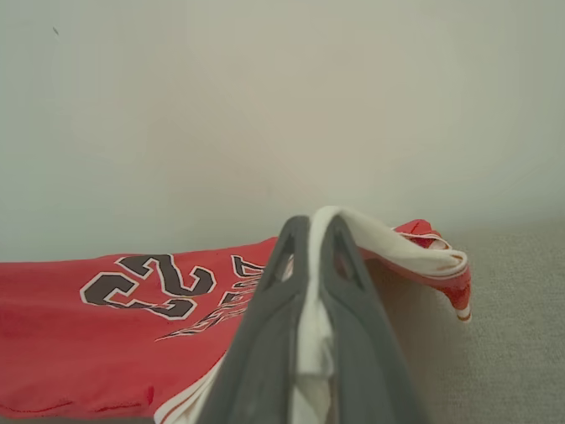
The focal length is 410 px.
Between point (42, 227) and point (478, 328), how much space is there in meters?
0.622

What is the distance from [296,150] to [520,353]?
33.2cm

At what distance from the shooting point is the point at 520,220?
1.557 feet

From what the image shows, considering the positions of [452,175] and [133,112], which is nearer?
[452,175]

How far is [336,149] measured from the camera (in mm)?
484

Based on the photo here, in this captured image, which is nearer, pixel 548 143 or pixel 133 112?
pixel 548 143

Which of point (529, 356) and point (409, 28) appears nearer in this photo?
point (529, 356)

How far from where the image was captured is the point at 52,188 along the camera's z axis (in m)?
0.604

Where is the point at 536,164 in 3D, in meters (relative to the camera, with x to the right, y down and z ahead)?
(0.289, -0.055, 0.439)

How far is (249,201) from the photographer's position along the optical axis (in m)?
0.547

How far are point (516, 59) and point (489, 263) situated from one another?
0.223 m

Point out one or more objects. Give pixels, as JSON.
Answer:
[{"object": "garment", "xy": [2, 337]}]

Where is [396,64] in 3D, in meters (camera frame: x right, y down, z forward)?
(0.120, -0.157, 0.423)

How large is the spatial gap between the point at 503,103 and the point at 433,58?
3.58 inches

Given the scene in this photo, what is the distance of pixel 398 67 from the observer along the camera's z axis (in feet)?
1.390

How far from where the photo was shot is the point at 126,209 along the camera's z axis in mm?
595

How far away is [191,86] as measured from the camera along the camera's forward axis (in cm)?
48.5

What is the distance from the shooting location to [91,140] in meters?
0.550
